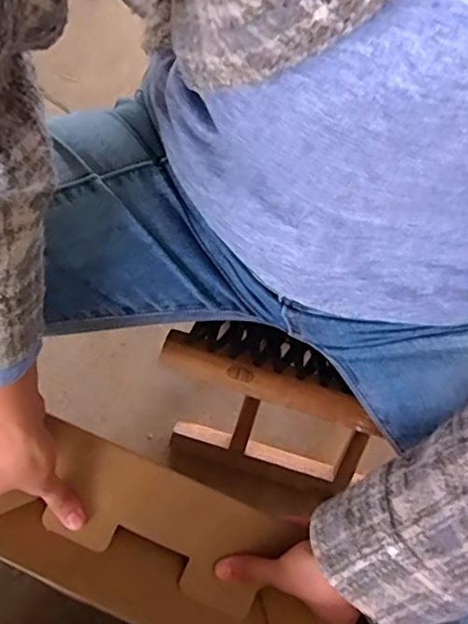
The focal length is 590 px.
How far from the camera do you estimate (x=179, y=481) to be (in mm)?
497

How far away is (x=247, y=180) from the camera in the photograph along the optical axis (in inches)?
14.83

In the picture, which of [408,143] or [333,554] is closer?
[408,143]

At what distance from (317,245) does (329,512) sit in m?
0.18

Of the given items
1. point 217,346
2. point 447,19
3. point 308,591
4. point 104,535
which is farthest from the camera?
point 217,346

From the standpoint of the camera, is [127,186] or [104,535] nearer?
[127,186]

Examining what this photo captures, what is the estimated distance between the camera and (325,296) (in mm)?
385

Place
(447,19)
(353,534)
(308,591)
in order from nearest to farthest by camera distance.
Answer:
(447,19)
(353,534)
(308,591)

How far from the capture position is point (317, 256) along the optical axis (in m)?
0.36

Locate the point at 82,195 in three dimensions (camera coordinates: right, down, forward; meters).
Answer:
(-0.103, -0.079, 0.403)

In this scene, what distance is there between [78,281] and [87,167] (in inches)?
3.08

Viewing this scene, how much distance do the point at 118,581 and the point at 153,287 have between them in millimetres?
237

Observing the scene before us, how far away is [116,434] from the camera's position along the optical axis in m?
0.83

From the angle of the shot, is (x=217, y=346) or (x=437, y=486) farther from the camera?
(x=217, y=346)

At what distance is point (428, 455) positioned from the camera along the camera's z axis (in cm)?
35.7

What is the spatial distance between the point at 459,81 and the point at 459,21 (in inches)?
0.72

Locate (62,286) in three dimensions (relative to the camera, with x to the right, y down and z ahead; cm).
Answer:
(-12.0, -1.7, 40.7)

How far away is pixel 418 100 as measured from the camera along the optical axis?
0.23 m

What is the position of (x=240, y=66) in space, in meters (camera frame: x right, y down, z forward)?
(0.002, -0.105, 0.262)

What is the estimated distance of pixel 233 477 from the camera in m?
0.81

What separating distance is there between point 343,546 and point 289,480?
17.99 inches

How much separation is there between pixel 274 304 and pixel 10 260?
19.2 centimetres

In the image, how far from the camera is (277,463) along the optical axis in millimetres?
812
